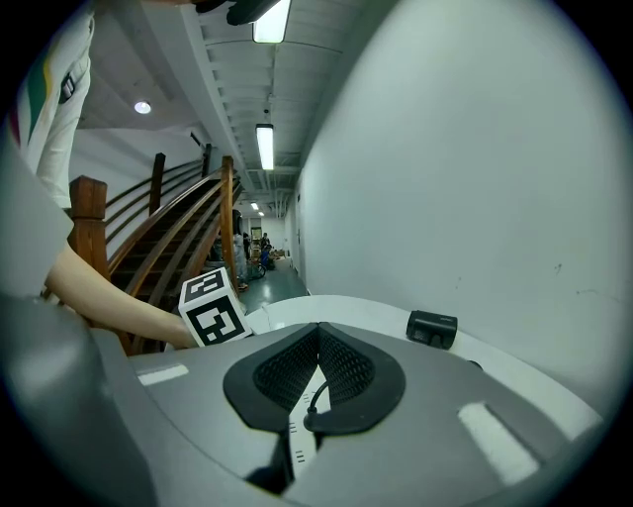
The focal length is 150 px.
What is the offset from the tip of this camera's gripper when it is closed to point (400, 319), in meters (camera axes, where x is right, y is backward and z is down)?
(0.260, -0.296, 0.158)

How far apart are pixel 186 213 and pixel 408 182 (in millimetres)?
1617

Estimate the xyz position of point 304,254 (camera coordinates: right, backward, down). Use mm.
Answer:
(-283, -2932, 72)

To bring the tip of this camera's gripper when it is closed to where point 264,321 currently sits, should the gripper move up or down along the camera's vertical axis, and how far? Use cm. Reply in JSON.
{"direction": "down", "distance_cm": 17.2}

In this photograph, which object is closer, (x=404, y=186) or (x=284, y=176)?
(x=404, y=186)

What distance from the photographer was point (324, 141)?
1.29 m

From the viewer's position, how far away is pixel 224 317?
0.474 ft

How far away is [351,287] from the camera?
0.98 m

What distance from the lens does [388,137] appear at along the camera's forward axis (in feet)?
1.69

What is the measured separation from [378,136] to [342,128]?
50.0 centimetres

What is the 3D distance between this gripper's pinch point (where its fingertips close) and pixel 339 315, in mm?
399

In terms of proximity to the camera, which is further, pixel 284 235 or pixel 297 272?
pixel 284 235

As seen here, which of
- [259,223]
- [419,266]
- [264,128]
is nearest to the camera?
[419,266]

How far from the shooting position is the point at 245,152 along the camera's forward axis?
242.1cm

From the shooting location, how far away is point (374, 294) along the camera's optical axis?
2.389 feet

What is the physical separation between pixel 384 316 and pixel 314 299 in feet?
0.93

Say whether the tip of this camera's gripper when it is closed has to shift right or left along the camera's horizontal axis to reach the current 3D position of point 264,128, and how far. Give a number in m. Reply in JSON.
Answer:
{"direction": "left", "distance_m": 0.617}

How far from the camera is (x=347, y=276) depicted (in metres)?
1.04

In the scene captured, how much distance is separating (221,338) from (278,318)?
339 mm

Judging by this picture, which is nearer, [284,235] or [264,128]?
[264,128]

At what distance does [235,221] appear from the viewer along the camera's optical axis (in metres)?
3.50

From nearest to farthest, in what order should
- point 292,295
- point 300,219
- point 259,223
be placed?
point 292,295, point 300,219, point 259,223

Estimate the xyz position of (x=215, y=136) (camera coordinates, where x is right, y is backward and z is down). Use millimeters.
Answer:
(-1393, -1458, -1556)

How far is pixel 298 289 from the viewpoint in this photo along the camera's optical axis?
2982 mm

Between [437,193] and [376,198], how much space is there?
12.82 inches

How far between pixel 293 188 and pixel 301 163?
49.23 inches

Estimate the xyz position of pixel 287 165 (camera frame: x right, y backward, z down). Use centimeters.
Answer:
(-71.0, -308.8, -195.9)
